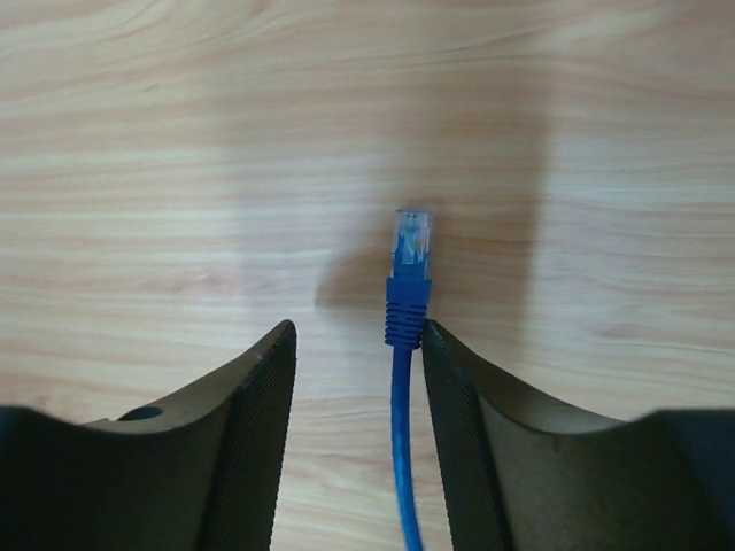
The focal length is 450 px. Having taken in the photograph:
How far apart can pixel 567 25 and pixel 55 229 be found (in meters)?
0.197

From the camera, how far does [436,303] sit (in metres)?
0.150

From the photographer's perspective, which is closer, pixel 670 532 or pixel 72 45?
pixel 670 532

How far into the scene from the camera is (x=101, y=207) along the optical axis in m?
0.171

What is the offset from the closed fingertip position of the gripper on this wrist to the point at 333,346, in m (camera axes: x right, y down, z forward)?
(-0.010, 0.007, 0.017)

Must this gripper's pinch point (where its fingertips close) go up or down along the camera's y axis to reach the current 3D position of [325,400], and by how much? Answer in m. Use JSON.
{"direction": "down", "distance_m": 0.029}

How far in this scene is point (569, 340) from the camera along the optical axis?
0.467 feet

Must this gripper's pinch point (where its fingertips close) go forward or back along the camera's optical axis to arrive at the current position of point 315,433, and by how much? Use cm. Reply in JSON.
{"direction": "forward", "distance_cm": 3.3}

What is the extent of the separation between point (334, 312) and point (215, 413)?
3.43 inches

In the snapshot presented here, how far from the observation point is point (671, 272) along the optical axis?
128 millimetres

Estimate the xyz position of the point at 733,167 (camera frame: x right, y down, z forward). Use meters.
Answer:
(0.098, -0.028, 0.116)

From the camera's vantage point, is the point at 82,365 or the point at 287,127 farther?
the point at 82,365

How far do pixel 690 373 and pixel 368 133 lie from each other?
0.124 meters

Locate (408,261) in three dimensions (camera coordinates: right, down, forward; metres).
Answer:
(0.014, -0.004, 0.140)

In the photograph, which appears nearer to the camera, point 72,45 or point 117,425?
point 117,425

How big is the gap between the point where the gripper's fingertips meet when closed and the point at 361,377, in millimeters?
26

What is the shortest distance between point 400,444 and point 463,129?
4.24 inches

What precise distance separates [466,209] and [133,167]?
0.394 feet

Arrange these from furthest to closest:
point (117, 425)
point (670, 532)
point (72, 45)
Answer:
point (72, 45) → point (117, 425) → point (670, 532)

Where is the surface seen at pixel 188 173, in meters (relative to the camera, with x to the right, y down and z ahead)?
(-0.061, -0.035, 0.157)

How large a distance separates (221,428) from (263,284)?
9.3cm

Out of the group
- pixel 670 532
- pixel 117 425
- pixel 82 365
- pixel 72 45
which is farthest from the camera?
pixel 82 365

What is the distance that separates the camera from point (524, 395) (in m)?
0.086

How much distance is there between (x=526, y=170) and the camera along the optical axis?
12.9 centimetres

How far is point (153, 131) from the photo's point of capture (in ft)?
0.507

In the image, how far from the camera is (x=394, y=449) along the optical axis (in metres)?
0.159

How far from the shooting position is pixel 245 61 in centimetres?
13.9
